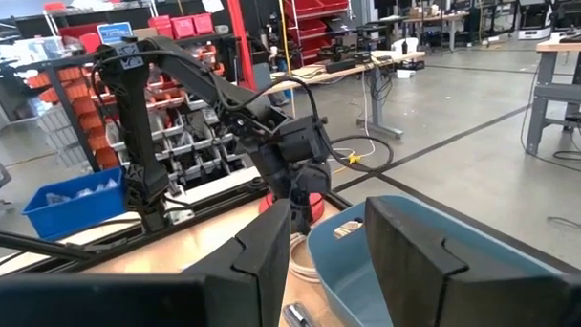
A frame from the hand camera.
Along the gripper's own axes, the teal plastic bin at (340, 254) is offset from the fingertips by 57 mm to the right, 257 mm down and 303 mm forward.
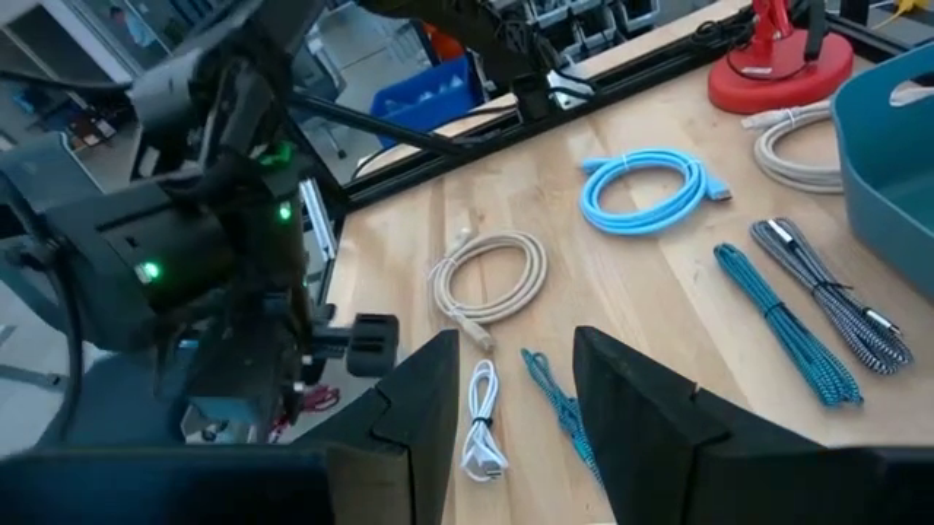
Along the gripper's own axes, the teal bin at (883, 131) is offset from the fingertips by 318 mm to the right, 25 mm up and 291 mm forward.
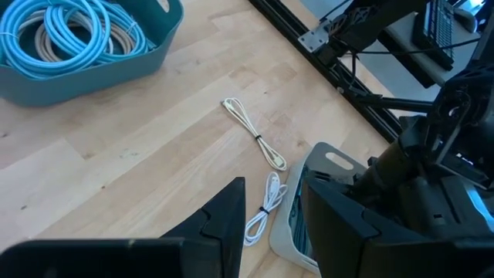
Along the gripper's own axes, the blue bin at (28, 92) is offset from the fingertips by 287 mm to the left, 8 mm up and 214 mm forward.
